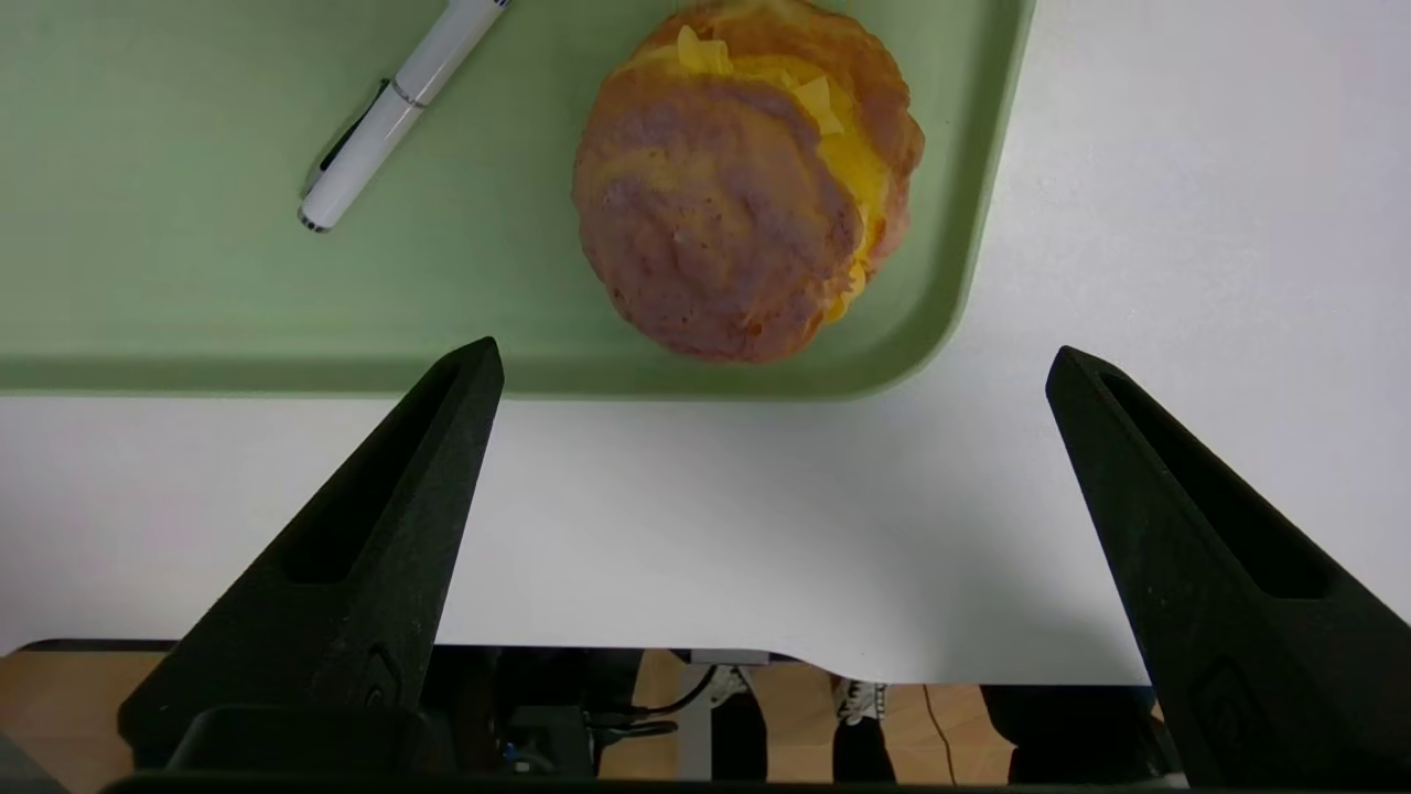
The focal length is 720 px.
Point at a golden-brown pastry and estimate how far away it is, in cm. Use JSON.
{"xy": [752, 145], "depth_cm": 13.0}
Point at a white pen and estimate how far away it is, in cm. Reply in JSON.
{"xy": [365, 145], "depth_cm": 17.4}
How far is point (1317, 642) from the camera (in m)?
0.066
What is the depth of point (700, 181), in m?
0.131
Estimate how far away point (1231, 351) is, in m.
0.216
